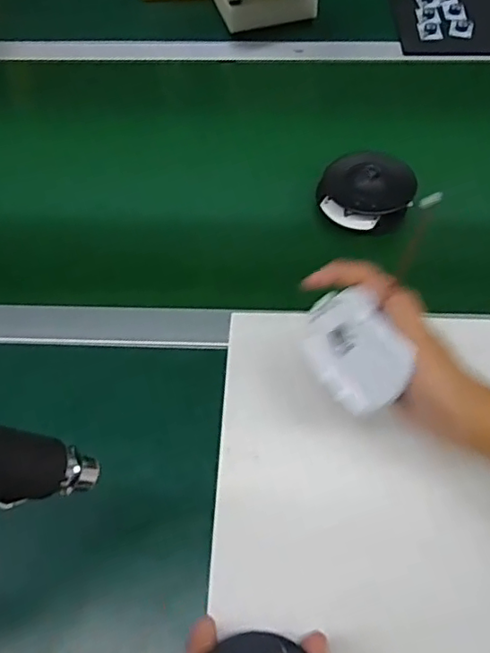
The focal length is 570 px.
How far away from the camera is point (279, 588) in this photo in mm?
493

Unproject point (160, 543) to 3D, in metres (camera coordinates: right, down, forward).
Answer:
(-0.065, 0.165, 0.479)

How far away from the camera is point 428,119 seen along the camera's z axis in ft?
2.68

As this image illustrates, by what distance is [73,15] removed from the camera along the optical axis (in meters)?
0.88

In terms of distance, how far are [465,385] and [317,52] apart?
564 mm

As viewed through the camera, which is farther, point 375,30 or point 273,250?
point 273,250

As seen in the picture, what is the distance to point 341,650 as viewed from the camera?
1.598 feet

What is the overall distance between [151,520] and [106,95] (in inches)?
34.16

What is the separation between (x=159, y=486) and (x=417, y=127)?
63.5 cm

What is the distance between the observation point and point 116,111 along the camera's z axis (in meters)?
1.09

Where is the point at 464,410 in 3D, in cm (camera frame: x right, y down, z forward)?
(14.6, 5.3, 39.5)

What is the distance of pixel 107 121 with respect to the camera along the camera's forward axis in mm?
1107

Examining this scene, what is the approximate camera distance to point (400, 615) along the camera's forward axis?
492 millimetres

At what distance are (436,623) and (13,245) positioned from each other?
1081 mm

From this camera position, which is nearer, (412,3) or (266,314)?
(266,314)

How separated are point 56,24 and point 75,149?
30.1 centimetres

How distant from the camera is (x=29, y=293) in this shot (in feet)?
4.14

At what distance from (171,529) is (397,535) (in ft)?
0.60

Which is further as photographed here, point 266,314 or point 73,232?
point 73,232

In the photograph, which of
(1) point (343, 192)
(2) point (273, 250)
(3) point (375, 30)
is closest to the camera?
(1) point (343, 192)

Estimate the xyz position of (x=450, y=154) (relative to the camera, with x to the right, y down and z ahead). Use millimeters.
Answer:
(303, -255, 817)

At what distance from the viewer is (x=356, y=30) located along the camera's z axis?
0.80 meters

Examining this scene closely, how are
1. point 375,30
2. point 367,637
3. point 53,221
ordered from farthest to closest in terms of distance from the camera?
point 53,221 → point 375,30 → point 367,637
